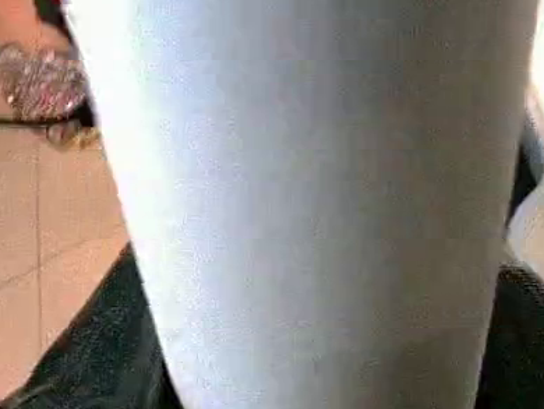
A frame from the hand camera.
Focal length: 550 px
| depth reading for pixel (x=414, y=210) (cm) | 5.2 |
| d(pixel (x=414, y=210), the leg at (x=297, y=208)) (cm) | 1.2 |
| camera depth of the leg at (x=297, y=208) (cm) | 5.0 |
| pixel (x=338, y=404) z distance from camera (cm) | 6.3 |
